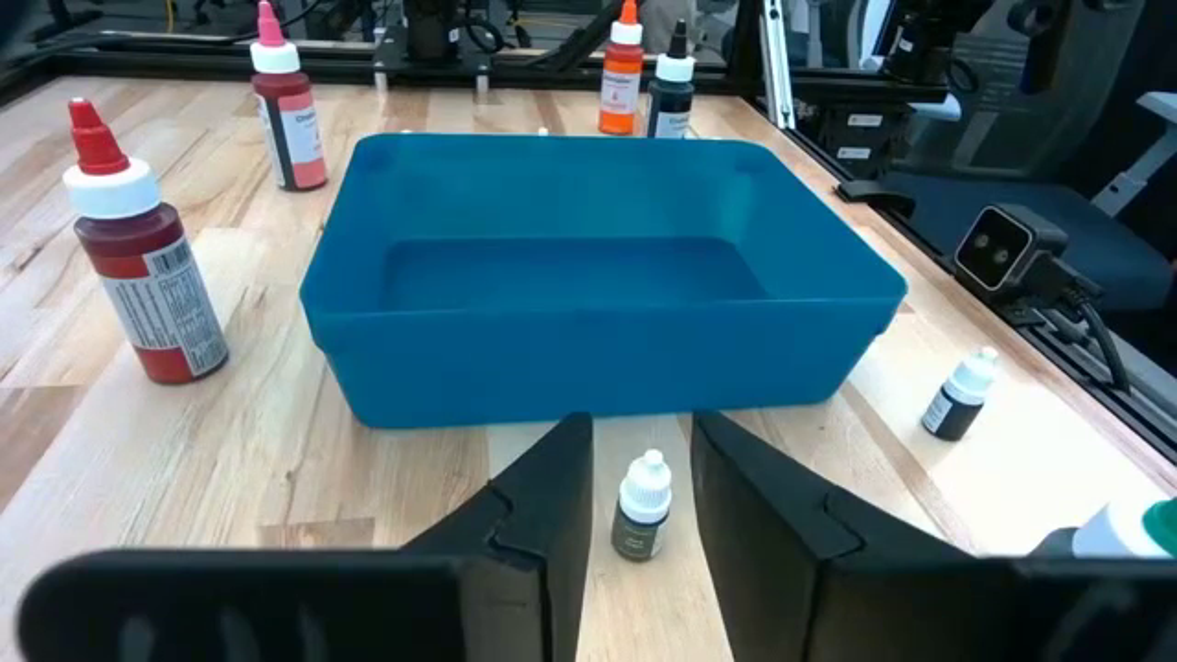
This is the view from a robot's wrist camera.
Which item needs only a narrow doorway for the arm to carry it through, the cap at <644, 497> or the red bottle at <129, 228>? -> the cap
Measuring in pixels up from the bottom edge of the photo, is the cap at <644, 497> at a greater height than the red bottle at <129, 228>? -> no
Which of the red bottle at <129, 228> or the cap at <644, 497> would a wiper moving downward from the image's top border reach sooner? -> the red bottle
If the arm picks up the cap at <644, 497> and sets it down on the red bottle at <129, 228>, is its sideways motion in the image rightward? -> no
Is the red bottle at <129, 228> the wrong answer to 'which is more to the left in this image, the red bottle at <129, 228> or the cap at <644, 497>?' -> no
